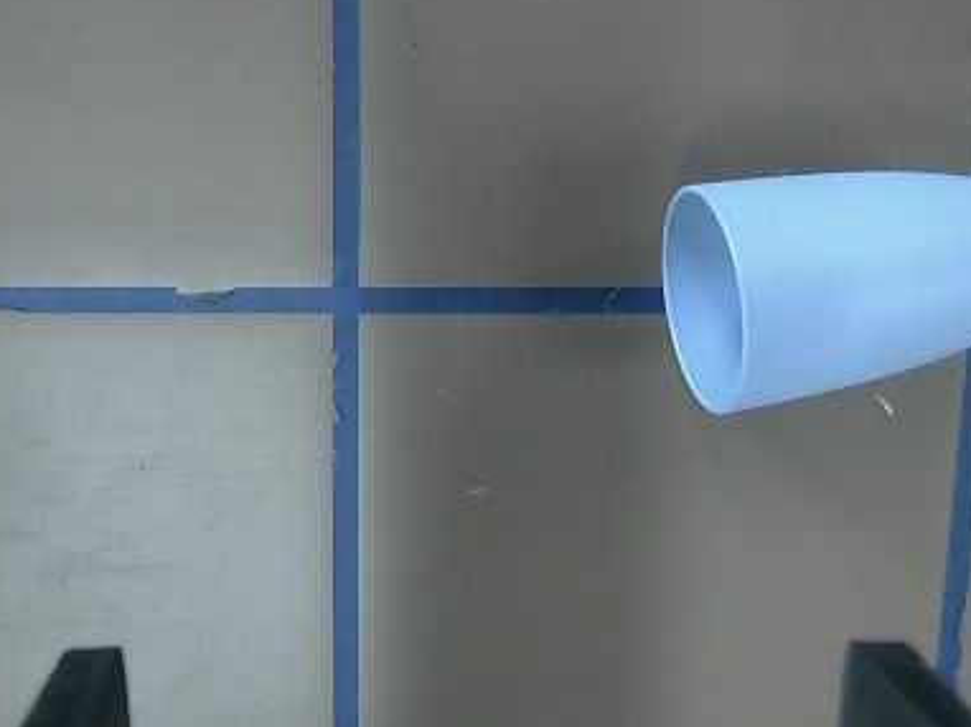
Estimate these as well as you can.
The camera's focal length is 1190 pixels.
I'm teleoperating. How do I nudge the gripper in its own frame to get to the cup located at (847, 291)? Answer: right: 12.6 centimetres / up: 2.3 centimetres / forward: 23.1 centimetres
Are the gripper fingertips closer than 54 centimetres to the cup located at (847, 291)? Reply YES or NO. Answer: YES
